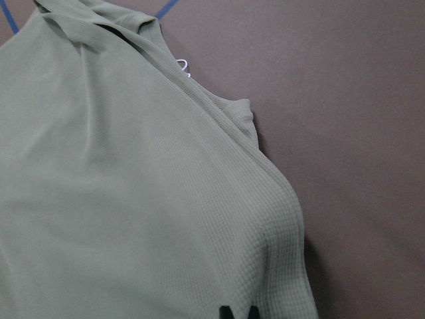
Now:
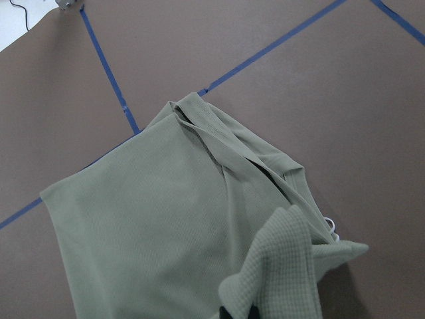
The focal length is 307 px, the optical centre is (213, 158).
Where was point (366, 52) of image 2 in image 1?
out of view
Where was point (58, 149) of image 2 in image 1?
out of view
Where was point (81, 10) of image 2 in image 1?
out of view
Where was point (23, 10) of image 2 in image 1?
out of view
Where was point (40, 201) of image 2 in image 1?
out of view
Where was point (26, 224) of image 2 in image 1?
out of view
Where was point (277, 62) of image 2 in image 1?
out of view
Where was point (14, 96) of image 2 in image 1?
out of view
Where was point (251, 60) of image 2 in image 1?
out of view
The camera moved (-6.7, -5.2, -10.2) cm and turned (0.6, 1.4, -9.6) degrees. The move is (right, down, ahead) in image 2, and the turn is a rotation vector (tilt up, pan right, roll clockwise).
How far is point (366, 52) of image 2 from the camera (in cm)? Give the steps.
Same point in image 1: out of view, so can't triangulate
Depth by eye: about 40.3 cm
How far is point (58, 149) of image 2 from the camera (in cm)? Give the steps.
Same point in image 1: out of view, so can't triangulate
Depth by eye: about 50.6 cm
